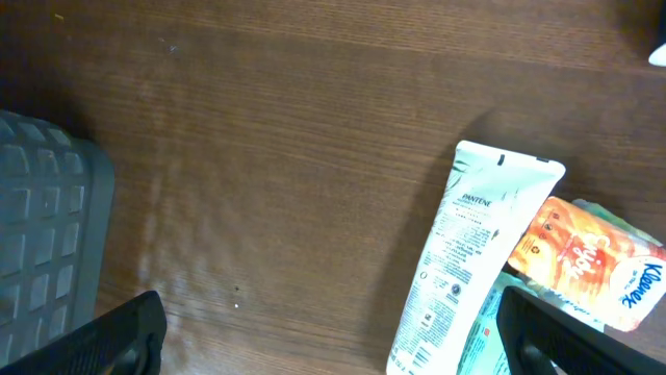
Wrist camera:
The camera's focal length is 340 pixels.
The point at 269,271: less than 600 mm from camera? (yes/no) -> yes
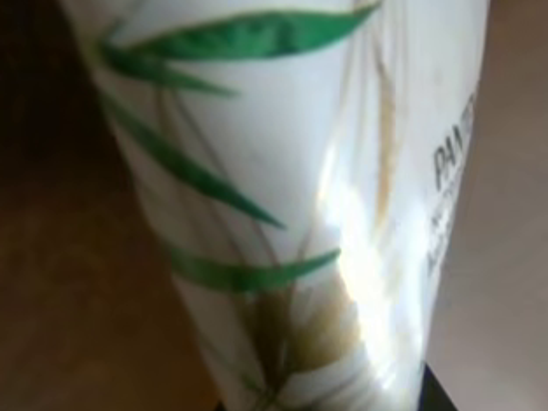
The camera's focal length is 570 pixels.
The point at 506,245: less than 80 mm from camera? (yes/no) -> no
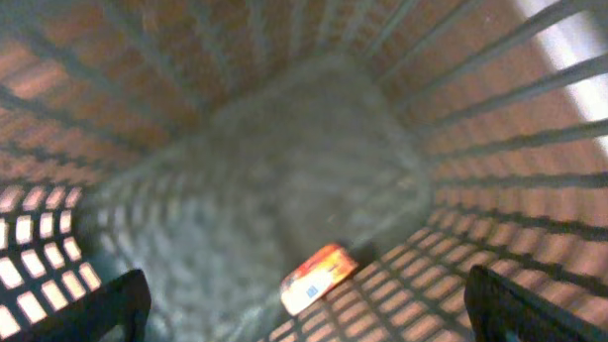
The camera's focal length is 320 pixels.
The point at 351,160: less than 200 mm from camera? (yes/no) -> no
